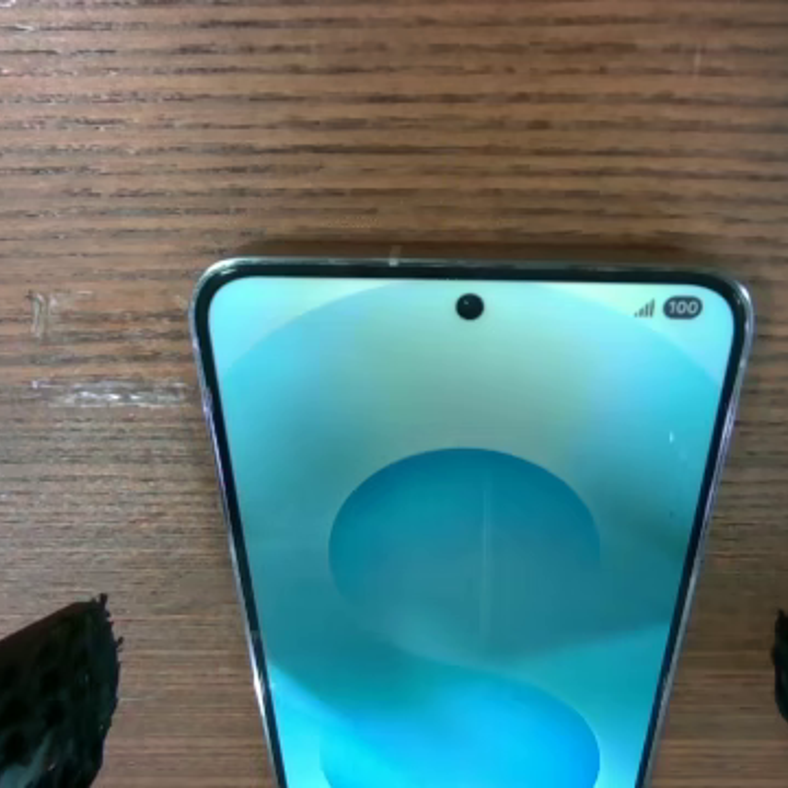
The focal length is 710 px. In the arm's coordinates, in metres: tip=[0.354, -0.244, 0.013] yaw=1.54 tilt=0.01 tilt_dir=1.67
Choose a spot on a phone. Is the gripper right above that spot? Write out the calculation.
Phone: at (471, 408)
Spot straight below the gripper: (453, 575)
Error right in the picture ≈ 0.002 m
Error up in the picture ≈ 0.029 m
Picture right, in the arm's axes = (cos(yaw), sin(yaw)) = (cos(1.54), sin(1.54)) = (0.031, 1.000)
Picture up, in the arm's axes = (-sin(yaw), cos(yaw)) = (-1.000, 0.031)
Move = error right × picture right + error up × picture up = 0.002 × (0.031, 1.000) + 0.029 × (-1.000, 0.031) = (-0.029, 0.003) m
Target = tip + move = (0.354, -0.244) + (-0.029, 0.003) = (0.325, -0.241) m
Distance to move = √((-0.029)² + 0.003²) = 0.029 m
Lined up (within 0.02 m)? 0.029 ≥ 0.02, so no
